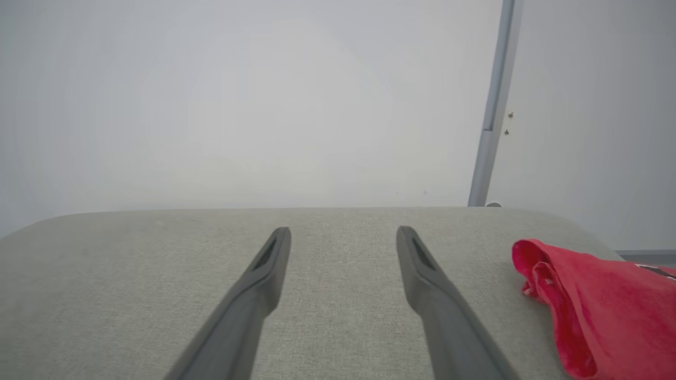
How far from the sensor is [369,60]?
508 mm

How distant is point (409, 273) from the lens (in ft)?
0.29

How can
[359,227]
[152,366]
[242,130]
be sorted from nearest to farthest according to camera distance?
[152,366], [359,227], [242,130]

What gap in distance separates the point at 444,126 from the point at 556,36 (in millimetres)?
260

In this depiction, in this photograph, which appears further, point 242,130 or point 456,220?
point 242,130

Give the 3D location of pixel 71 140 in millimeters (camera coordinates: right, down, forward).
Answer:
(-619, -115, 579)

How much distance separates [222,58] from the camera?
50.9 cm

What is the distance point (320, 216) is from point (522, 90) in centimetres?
48.7

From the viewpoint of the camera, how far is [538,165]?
1.948 ft

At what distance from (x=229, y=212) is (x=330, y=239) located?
0.21 meters

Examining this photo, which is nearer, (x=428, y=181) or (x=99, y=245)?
(x=99, y=245)

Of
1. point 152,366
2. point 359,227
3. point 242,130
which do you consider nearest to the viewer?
point 152,366

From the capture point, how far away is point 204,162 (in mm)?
606

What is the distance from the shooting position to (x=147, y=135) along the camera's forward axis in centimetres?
57.6

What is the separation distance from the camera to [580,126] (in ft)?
1.81

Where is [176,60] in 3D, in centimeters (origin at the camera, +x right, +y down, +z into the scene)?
(-32.1, -25.6, 50.8)

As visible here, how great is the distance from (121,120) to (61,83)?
0.14 metres

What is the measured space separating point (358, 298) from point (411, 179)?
0.41m

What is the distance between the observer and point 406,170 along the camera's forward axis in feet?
2.00

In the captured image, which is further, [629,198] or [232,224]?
[629,198]

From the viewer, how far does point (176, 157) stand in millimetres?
600

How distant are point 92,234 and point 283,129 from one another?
0.39 meters

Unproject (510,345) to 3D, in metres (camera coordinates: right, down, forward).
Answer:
(0.148, 0.134, 0.218)
